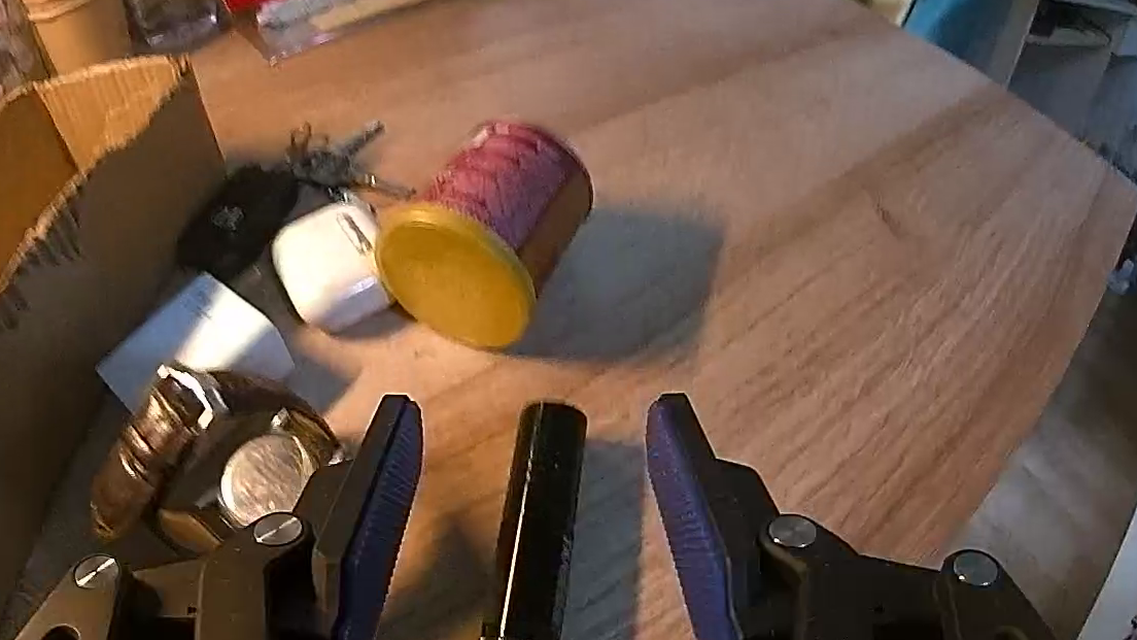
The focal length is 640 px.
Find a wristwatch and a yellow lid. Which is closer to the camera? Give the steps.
Wristwatch: at (173, 453), depth ≈ 12.3 cm
Yellow lid: at (442, 263), depth ≈ 19.6 cm
Comparison: 12.3 < 19.6
Closer to the camera: wristwatch
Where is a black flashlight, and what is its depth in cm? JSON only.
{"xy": [540, 510], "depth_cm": 15.8}
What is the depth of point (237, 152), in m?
0.307
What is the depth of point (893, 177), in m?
0.287
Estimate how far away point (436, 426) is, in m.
0.198
